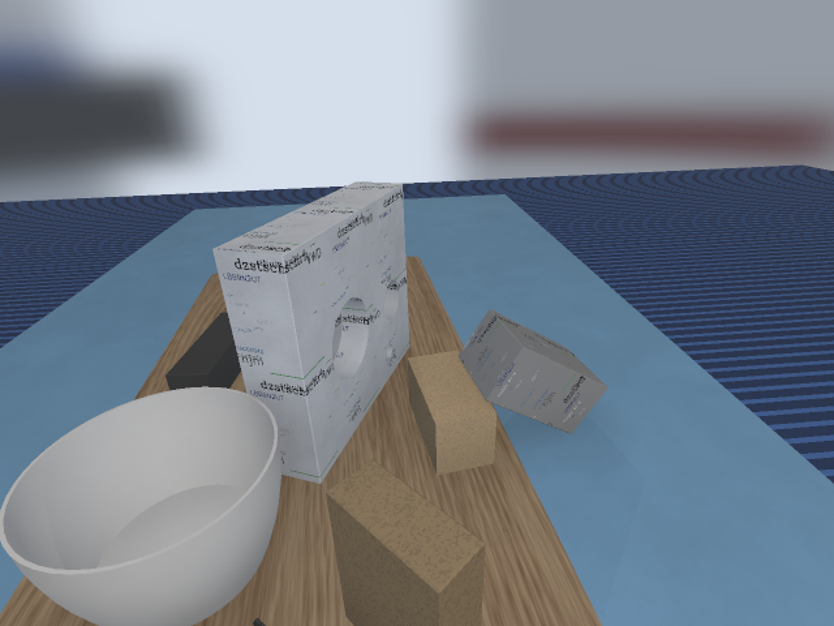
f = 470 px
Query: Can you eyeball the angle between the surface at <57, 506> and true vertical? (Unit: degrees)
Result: 11 deg.
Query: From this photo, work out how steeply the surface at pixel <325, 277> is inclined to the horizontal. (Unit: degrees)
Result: 90 deg.
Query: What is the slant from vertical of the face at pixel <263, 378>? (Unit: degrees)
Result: 0 deg.
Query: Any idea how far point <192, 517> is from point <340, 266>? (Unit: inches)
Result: 6 inches.
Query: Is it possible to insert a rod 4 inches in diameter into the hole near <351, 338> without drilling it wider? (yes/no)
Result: No.
